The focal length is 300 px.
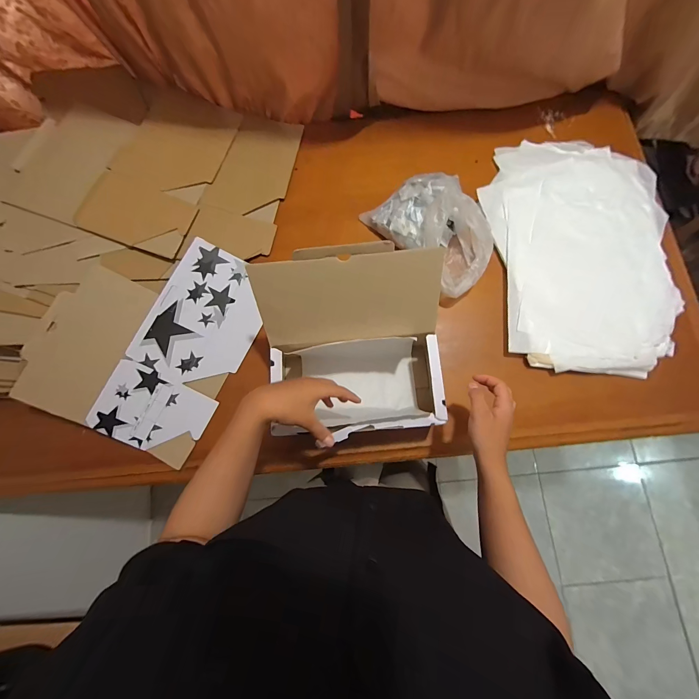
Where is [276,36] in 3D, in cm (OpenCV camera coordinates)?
(-13.0, -55.7, 54.0)

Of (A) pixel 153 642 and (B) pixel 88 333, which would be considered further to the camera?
(B) pixel 88 333

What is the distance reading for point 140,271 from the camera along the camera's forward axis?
0.608 meters

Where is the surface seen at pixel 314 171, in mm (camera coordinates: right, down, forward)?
(-82, -413, 703)

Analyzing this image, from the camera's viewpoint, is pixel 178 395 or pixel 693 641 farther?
pixel 693 641

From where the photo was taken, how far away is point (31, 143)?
614 mm

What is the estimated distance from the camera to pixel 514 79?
24.91 inches

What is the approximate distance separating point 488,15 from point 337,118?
13.71 inches

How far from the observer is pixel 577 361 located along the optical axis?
57.6cm

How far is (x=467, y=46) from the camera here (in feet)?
1.914

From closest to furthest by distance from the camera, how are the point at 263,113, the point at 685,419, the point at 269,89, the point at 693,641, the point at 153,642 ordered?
the point at 153,642 → the point at 685,419 → the point at 269,89 → the point at 263,113 → the point at 693,641

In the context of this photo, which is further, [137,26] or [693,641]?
[693,641]

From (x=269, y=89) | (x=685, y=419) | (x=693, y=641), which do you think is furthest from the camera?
(x=693, y=641)

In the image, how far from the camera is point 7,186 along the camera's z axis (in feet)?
1.943

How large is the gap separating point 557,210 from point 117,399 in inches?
37.81

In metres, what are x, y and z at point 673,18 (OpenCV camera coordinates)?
(0.603, -0.616, 0.565)

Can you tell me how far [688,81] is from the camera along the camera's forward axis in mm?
676

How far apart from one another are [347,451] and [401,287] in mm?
319

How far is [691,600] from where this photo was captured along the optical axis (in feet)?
3.797

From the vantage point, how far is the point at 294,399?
0.375m

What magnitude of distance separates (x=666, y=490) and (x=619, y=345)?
116.6 centimetres

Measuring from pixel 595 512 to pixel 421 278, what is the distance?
136.7cm

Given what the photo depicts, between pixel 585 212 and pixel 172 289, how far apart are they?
0.859 meters
